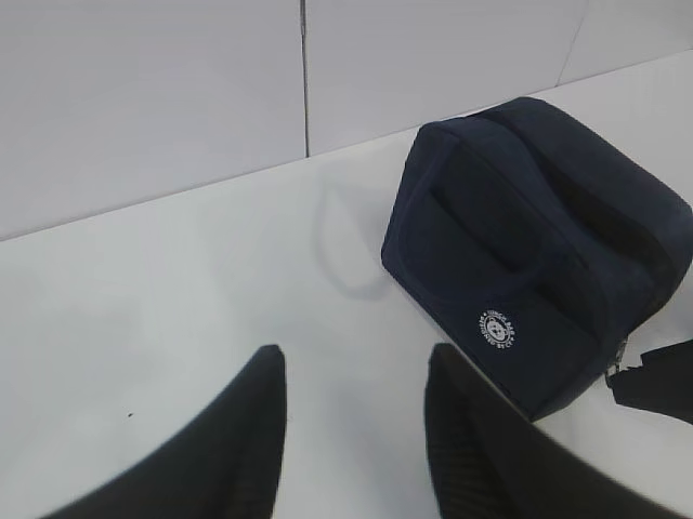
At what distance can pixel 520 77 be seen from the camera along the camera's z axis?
28.73 inches

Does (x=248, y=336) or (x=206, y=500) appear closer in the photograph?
(x=206, y=500)

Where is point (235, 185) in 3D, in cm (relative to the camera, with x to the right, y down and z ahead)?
(-13.2, -6.7, 63.5)

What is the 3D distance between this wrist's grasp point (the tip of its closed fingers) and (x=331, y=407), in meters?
0.36

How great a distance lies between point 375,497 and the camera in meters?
0.41

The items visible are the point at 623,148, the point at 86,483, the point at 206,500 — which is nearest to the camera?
the point at 206,500

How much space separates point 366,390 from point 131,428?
19.8 cm

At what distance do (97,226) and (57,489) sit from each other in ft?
0.90

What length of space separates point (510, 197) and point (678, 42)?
0.68m

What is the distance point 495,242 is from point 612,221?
82mm

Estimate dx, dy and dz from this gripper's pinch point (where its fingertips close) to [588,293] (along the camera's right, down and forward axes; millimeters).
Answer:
(155, 2, 228)

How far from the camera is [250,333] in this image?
50.4 centimetres

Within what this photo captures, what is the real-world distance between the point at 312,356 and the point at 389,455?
11.1 cm

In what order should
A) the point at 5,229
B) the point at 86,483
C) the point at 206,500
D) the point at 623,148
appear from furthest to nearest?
the point at 623,148 → the point at 5,229 → the point at 86,483 → the point at 206,500

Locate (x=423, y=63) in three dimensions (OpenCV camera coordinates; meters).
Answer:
(0.091, -0.211, 0.631)

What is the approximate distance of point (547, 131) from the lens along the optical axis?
1.378ft

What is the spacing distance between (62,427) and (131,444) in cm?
6.1

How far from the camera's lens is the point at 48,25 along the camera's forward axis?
422 millimetres

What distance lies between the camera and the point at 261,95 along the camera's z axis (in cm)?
56.1

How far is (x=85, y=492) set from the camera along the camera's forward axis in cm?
40.9

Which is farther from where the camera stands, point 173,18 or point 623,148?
point 623,148

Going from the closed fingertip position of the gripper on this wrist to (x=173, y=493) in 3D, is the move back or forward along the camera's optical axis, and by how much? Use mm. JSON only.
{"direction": "back", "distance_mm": 55}

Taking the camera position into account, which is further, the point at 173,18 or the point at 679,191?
the point at 679,191

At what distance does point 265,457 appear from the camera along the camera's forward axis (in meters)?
0.10

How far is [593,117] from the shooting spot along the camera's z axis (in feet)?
2.44

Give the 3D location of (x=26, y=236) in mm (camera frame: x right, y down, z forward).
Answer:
(-340, -6, 571)

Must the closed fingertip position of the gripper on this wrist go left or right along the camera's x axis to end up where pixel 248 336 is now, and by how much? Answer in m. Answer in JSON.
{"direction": "left", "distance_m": 0.095}
